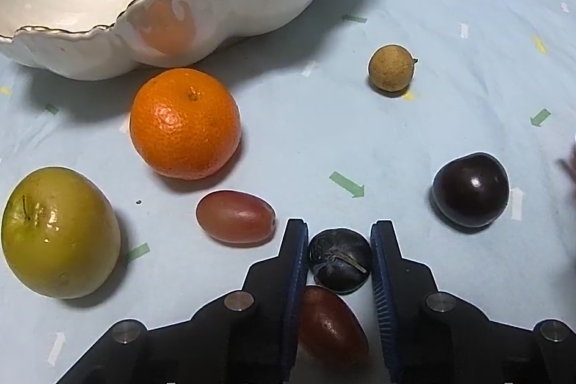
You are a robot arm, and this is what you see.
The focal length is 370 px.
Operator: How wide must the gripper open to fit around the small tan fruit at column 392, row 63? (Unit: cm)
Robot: 2.1cm
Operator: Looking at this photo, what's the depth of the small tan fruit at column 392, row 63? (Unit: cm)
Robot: 16.5cm
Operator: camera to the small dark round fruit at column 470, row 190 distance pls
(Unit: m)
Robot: 0.121m
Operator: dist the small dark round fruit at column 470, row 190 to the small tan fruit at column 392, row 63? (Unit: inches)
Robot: 2.8in
